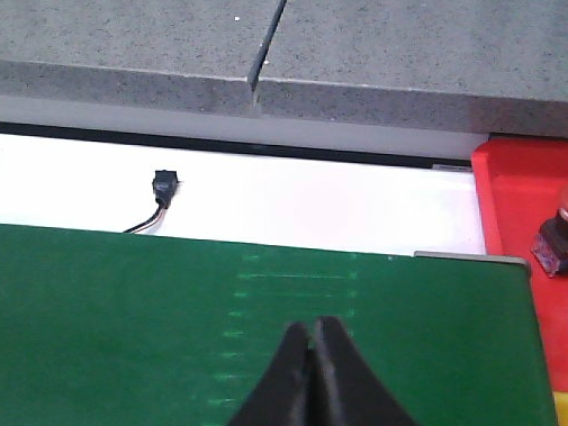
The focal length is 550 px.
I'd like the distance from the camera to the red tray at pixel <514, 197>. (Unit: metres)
0.514 m.
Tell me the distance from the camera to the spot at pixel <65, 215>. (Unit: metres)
0.518 m.
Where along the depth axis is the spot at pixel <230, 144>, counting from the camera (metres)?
0.575 m.
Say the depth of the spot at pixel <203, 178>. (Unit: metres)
0.547 m.
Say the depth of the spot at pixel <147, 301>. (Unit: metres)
0.363 m.
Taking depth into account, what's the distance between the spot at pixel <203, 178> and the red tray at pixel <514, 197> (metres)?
0.298 m.
